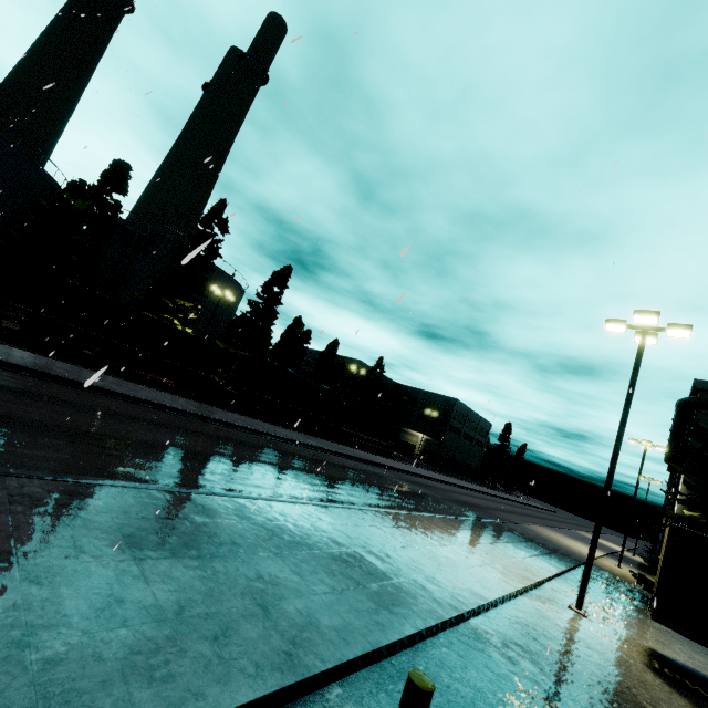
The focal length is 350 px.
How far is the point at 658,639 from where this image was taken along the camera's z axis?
1157 cm

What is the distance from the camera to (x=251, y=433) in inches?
870

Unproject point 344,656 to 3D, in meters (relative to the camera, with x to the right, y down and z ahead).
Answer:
(-0.12, 3.87, 4.53)

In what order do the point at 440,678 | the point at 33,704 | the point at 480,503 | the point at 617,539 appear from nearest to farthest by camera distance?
the point at 33,704 < the point at 440,678 < the point at 480,503 < the point at 617,539

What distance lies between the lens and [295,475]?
1539 centimetres

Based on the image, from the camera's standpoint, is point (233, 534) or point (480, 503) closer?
point (233, 534)

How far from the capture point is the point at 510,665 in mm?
6293

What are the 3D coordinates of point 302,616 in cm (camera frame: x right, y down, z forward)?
(-73, 372, 502)

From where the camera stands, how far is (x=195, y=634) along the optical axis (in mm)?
3926

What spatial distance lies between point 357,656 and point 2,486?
572cm

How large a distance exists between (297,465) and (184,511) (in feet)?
36.8

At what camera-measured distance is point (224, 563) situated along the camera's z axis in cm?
559

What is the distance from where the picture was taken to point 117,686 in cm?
302

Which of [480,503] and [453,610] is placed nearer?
[453,610]

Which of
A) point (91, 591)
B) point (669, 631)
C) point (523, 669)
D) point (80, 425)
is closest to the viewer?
point (91, 591)

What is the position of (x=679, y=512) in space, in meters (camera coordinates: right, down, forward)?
(24.50, 11.94, 26.62)

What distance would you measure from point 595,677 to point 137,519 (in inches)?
368

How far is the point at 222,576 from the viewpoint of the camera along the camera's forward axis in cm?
522

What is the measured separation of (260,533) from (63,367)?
1663 centimetres

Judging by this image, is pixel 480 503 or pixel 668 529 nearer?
pixel 668 529

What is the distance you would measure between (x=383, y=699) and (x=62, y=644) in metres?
3.57

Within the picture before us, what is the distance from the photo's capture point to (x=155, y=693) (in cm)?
309

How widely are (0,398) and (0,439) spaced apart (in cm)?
375
